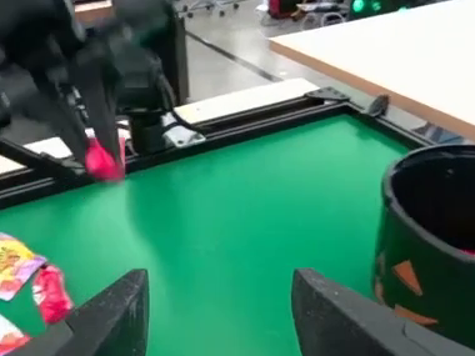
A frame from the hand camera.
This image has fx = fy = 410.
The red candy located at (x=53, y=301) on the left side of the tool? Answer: Yes.
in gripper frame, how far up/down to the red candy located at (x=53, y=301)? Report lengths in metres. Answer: 0.172 m down.
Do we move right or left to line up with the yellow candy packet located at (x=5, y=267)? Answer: Left.
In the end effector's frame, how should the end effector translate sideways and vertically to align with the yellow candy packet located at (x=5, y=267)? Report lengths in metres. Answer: 0.223 m left and 0.167 m down.
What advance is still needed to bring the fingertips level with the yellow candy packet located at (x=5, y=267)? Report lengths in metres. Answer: 0.334 m.
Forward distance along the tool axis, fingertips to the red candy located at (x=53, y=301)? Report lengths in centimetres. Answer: 26.8 cm.
